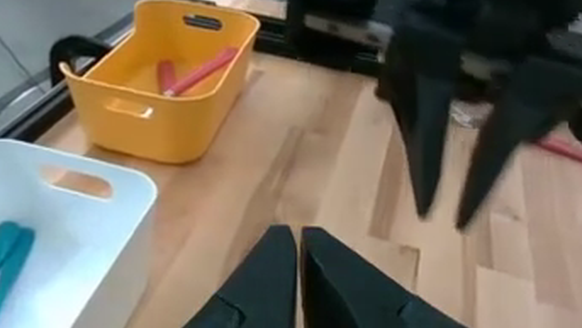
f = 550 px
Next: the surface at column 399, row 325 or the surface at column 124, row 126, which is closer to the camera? the surface at column 399, row 325
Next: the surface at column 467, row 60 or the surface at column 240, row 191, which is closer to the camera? the surface at column 467, row 60
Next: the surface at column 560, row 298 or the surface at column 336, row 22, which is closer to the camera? the surface at column 336, row 22
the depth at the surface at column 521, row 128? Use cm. approximately 23.4 centimetres
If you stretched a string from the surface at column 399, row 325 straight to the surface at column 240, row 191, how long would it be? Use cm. approximately 41.7 centimetres
